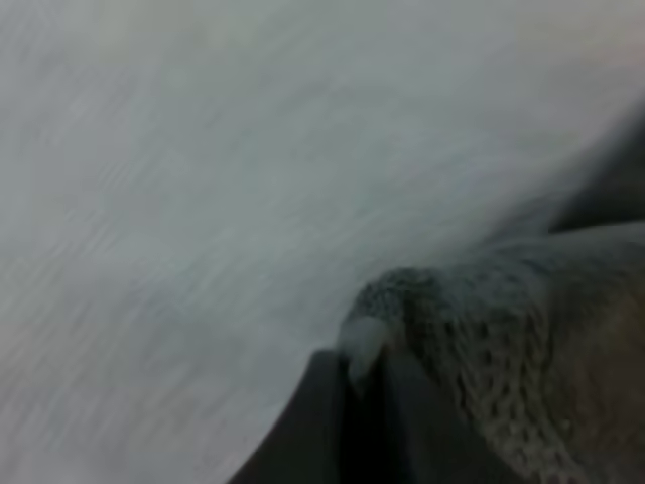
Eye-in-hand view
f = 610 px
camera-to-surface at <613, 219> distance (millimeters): 281
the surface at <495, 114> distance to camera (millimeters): 292
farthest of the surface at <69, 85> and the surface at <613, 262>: surface at <69, 85>
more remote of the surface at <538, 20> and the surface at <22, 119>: surface at <22, 119>
